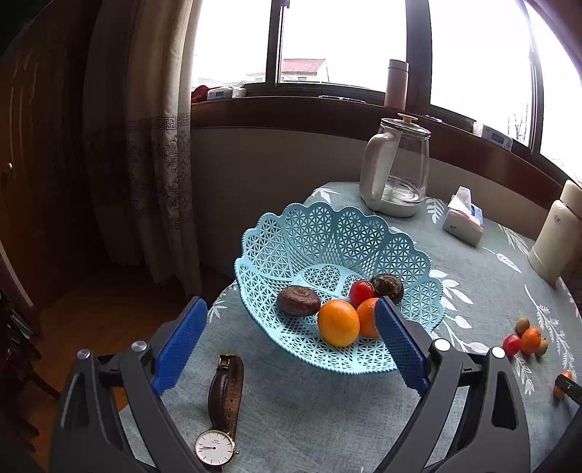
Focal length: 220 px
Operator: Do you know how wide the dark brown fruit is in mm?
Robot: 42
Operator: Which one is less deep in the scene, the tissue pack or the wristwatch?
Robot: wristwatch
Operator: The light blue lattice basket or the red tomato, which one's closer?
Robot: red tomato
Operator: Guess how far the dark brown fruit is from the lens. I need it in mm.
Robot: 199
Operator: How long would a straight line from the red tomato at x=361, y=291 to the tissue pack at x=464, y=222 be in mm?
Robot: 324
